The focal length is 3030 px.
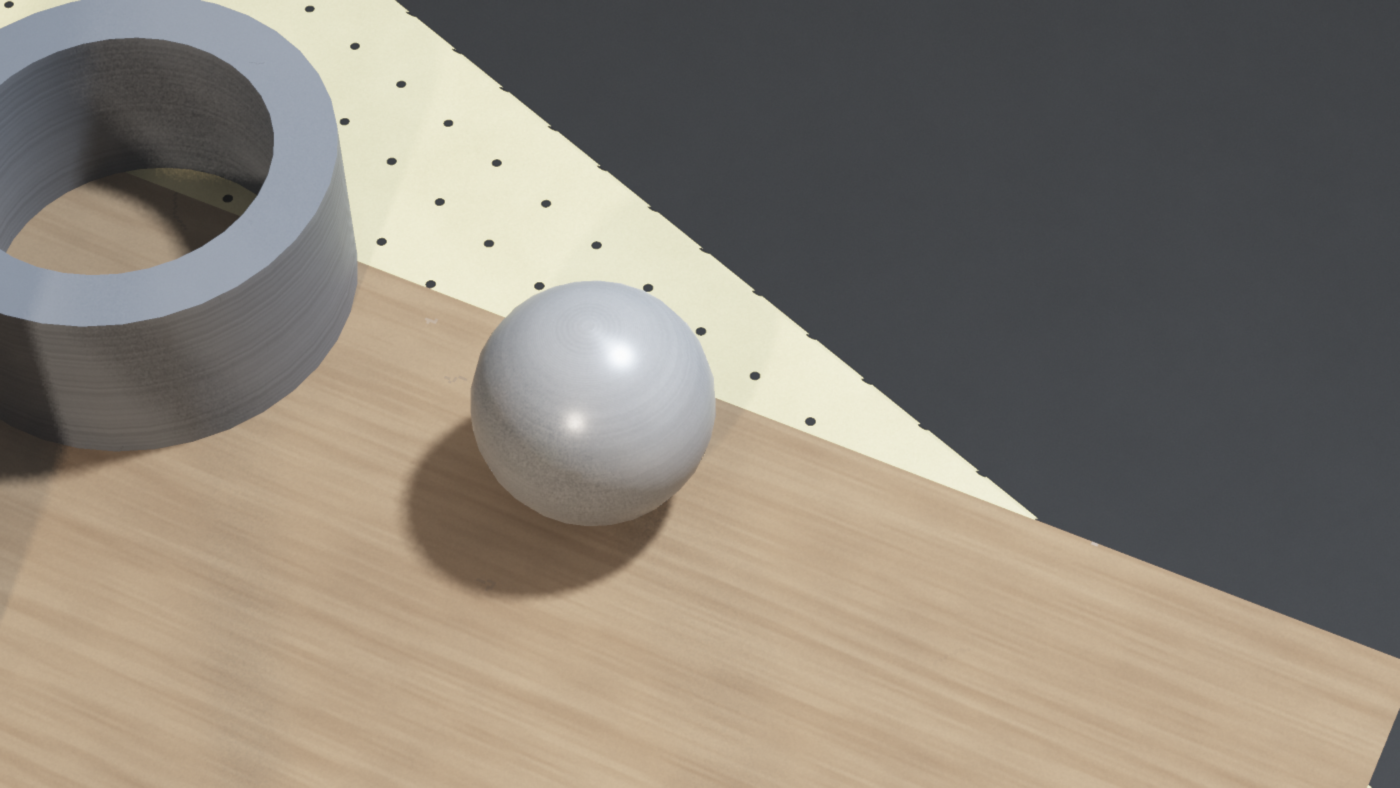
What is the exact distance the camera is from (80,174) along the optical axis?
77.8 centimetres

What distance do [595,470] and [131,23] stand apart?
0.18 metres

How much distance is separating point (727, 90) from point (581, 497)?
1365 mm

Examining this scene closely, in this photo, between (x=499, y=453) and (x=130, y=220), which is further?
(x=130, y=220)

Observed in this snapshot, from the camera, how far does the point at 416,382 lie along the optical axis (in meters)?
0.74

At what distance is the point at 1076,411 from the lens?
186.0cm

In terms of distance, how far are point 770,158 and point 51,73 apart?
1.26 m

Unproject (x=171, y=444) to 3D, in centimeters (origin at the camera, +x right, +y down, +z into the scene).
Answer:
(-12.7, 1.2, 72.9)

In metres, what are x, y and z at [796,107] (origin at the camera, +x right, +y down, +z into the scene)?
(0.064, -0.191, 2.017)

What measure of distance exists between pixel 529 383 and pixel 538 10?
1424 millimetres

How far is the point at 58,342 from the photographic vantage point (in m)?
0.70

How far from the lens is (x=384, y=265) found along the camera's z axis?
0.76m

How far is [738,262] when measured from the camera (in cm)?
193.6

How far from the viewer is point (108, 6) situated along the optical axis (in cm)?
75.3

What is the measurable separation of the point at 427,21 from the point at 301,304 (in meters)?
1.37

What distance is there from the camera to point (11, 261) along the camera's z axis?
2.306ft

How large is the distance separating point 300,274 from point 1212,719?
0.23m

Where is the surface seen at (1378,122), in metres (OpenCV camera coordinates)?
(0.448, -0.179, 2.003)

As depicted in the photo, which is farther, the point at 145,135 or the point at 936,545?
the point at 145,135

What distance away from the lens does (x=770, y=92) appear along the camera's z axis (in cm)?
202.5

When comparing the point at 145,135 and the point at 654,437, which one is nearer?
the point at 654,437
